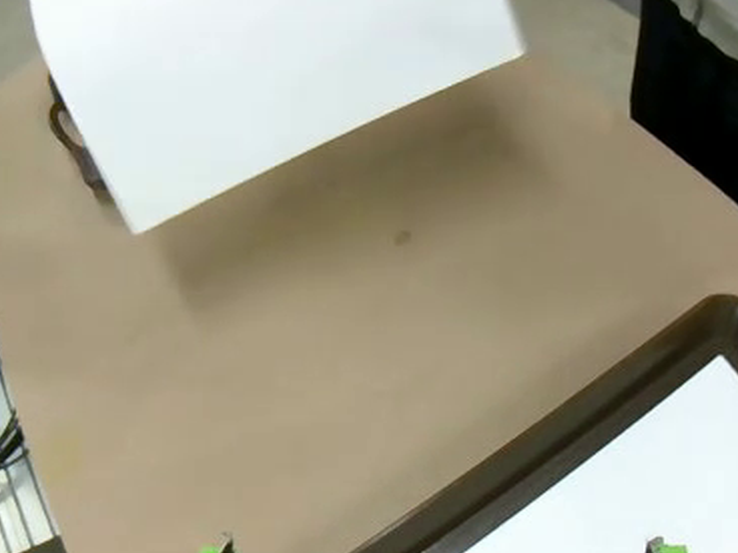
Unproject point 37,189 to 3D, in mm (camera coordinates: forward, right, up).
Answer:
(729, -360, 99)

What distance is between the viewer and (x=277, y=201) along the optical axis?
0.64 metres

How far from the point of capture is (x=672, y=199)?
1.841 ft

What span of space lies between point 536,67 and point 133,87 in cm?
40.1

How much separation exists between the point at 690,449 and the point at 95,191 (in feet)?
1.95

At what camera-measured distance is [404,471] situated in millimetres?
478

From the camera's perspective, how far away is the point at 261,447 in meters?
0.51

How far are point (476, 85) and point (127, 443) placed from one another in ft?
1.48

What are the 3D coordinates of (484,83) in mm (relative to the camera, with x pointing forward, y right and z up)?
(681, 109, 189)

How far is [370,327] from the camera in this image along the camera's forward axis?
1.798 ft

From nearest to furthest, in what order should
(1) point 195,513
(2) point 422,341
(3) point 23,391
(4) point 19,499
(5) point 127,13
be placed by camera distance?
(5) point 127,13 < (1) point 195,513 < (2) point 422,341 < (3) point 23,391 < (4) point 19,499

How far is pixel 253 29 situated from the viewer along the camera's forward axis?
0.45 m

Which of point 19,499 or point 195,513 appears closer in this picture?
point 195,513

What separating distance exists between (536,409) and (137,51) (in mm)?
362

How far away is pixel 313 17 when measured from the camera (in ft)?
1.49

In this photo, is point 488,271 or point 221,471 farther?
point 488,271

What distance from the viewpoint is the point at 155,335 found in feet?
1.92
